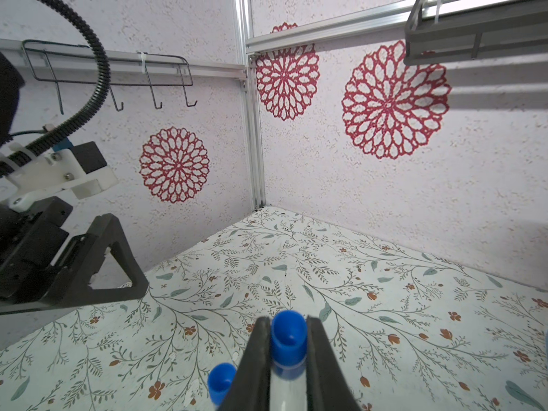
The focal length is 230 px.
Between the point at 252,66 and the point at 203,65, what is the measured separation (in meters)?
0.152

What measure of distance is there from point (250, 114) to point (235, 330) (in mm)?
538

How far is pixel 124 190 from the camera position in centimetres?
50.0

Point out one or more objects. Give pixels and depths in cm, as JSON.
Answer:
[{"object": "blue cap", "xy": [288, 339], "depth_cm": 8.4}]

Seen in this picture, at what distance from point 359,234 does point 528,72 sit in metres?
0.384

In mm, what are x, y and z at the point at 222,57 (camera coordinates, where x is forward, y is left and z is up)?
(590, 130, 355)

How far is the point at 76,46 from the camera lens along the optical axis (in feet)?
1.248

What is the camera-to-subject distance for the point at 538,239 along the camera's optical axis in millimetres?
370

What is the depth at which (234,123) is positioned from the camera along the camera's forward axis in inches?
26.24

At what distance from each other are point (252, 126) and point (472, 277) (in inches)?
24.42

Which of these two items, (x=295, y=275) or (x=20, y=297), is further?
(x=295, y=275)

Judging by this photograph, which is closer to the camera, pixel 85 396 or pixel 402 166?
pixel 85 396

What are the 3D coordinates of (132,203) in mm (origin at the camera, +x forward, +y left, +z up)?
(517, 303, 4)

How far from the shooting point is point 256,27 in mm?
595

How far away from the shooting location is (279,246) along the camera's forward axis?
525mm

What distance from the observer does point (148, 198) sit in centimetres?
54.0

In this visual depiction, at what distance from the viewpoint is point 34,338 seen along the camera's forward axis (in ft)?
1.207

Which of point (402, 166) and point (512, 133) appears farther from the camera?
point (402, 166)
